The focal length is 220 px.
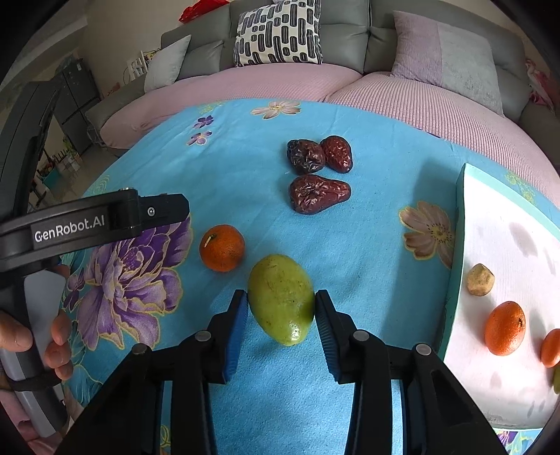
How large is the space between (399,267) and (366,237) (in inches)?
1.43

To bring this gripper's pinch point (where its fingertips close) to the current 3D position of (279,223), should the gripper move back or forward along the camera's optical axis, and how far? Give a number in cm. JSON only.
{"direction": "forward", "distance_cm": 5.0}

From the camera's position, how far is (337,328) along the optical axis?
0.082m

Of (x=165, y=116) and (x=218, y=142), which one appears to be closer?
(x=218, y=142)

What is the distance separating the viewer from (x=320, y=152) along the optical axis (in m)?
0.191

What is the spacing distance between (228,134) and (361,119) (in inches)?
7.93

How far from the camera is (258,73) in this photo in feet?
1.748

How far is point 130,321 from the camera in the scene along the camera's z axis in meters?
0.143

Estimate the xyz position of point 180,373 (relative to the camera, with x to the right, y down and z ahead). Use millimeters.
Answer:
(-32, 44, 55)

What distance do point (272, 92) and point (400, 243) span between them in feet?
1.508

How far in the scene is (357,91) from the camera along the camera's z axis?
366mm

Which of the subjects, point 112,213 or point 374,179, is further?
point 374,179

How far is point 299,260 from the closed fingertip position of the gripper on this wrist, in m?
0.038

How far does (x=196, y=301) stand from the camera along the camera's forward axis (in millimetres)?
149

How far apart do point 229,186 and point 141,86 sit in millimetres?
1657

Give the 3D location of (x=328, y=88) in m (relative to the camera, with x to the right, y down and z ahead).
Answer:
(0.134, -0.413, 0.465)

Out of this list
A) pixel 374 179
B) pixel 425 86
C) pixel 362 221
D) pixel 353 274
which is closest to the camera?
pixel 353 274

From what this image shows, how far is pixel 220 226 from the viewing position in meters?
0.157

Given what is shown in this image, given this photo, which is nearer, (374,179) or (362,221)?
(362,221)

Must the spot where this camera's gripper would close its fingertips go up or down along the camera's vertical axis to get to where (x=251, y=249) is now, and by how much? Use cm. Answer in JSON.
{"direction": "up", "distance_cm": 2.9}

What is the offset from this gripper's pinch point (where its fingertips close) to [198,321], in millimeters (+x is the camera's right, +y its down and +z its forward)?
(-59, 22, 11)

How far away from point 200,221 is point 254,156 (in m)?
0.106

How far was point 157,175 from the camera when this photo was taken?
0.258 m

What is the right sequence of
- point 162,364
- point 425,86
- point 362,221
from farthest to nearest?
point 425,86 > point 362,221 > point 162,364

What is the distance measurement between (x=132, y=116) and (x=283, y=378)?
3.946ft

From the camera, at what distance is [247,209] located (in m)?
0.195

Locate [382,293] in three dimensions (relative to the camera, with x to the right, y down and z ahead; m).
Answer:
(0.071, 0.036, 0.132)
